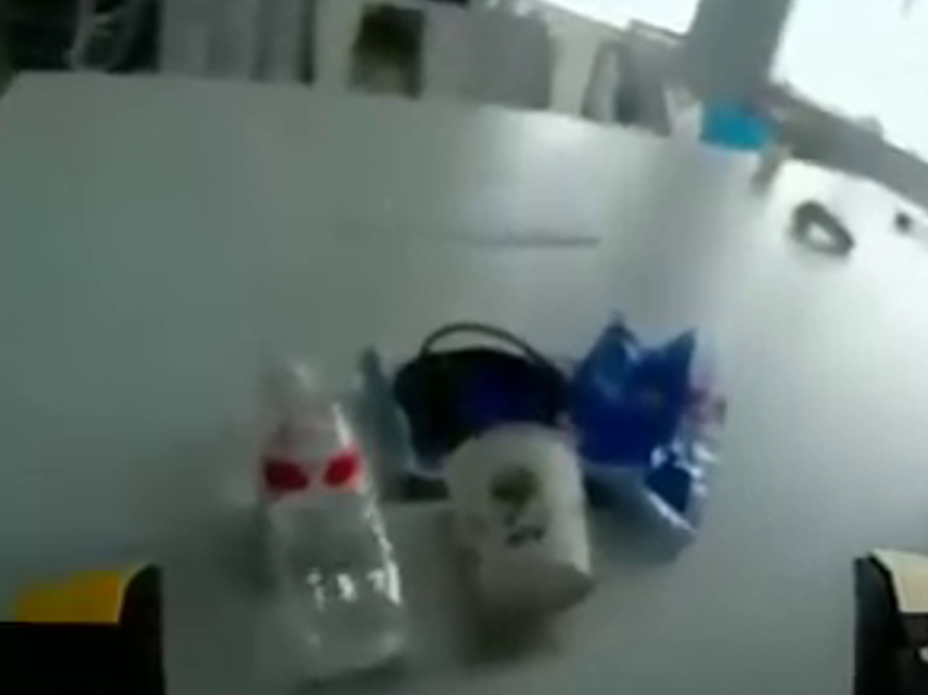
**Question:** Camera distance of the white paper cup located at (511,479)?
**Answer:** 12.4 inches

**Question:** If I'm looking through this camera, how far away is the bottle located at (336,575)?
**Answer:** 10.6 inches

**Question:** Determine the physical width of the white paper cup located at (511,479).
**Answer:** 2.5 inches

